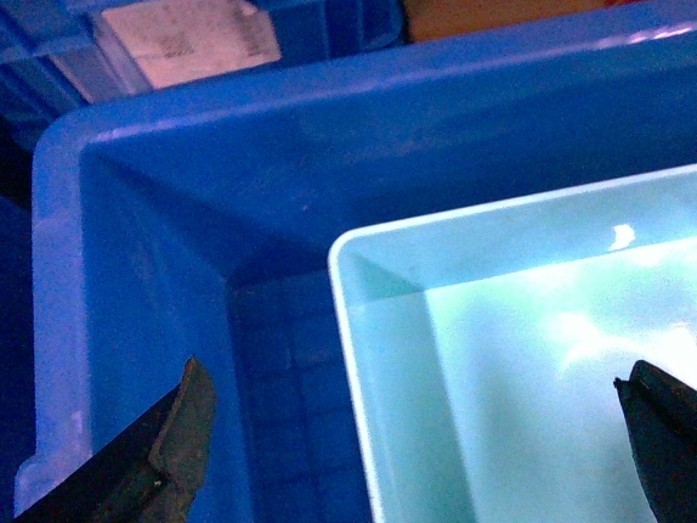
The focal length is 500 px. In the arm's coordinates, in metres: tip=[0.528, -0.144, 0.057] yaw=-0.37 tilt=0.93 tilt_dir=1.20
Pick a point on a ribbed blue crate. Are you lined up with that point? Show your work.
Ribbed blue crate: pixel (41, 52)
Going straight down, the gripper lands at: (403, 449)
Gap right in the image ~ -0.214 m
Gap up in the image ~ 0.234 m
Image right, in the arm's axes = (cos(yaw), sin(yaw)) = (cos(-0.37), sin(-0.37)) = (0.932, -0.362)
Image up, in the arm's axes = (-sin(yaw), cos(yaw)) = (0.362, 0.932)
Move = gap right * image right + gap up * image up = -0.214 * (0.932, -0.362) + 0.234 * (0.362, 0.932) = (-0.115, 0.296) m
New position = tip + move = (0.528, -0.144) + (-0.115, 0.296) = (0.413, 0.152) m
Distance to move = sqrt((-0.115)**2 + 0.296**2) = 0.318 m
Lined up (within 0.02 m)? 0.318 >= 0.02, so no
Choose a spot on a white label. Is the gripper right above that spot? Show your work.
White label: pixel (190, 37)
Going straight down, the gripper lands at: (403, 449)
Gap right in the image ~ -0.125 m
Gap up in the image ~ 0.247 m
Image right, in the arm's axes = (cos(yaw), sin(yaw)) = (cos(-0.37), sin(-0.37)) = (0.932, -0.362)
Image up, in the arm's axes = (-sin(yaw), cos(yaw)) = (0.362, 0.932)
Move = gap right * image right + gap up * image up = -0.125 * (0.932, -0.362) + 0.247 * (0.362, 0.932) = (-0.027, 0.275) m
New position = tip + move = (0.528, -0.144) + (-0.027, 0.275) = (0.501, 0.131) m
Distance to move = sqrt((-0.027)**2 + 0.275**2) = 0.276 m
Lined up (within 0.02 m)? 0.276 >= 0.02, so no
